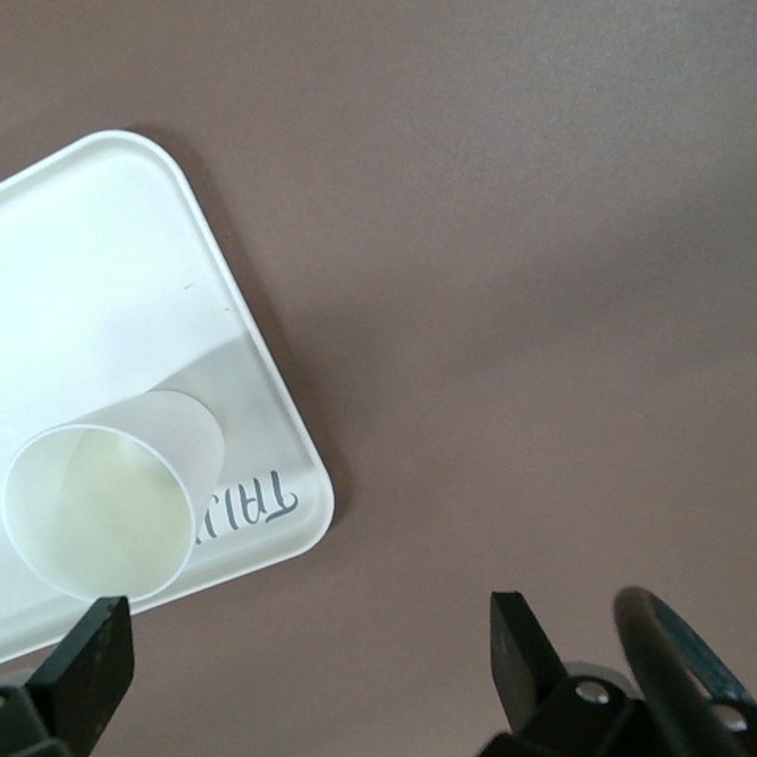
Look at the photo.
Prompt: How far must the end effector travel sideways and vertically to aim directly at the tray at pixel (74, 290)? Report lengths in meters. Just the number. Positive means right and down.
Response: [-0.121, -0.088]

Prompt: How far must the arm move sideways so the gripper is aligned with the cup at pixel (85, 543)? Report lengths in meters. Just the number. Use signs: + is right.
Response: -0.104

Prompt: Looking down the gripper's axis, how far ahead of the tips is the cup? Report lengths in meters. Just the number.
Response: 0.101

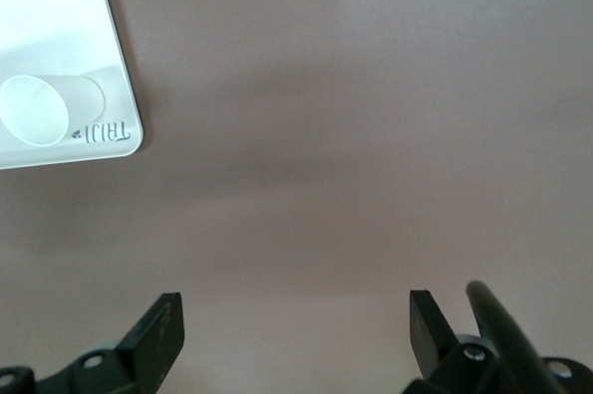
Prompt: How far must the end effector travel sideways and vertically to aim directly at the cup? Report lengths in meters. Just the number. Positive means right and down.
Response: [-0.301, -0.086]

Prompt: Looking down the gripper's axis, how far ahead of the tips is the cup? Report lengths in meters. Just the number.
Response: 0.283

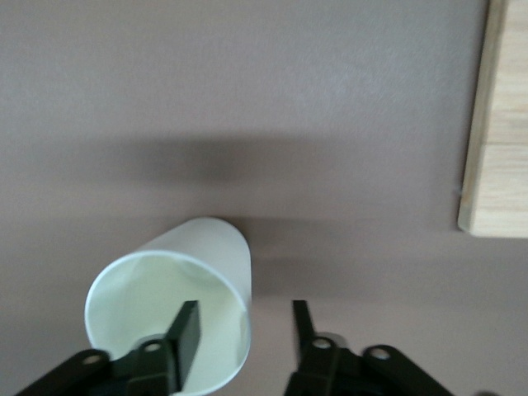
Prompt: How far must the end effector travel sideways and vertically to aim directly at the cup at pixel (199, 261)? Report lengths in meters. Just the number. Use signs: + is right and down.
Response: [-0.018, -0.035]

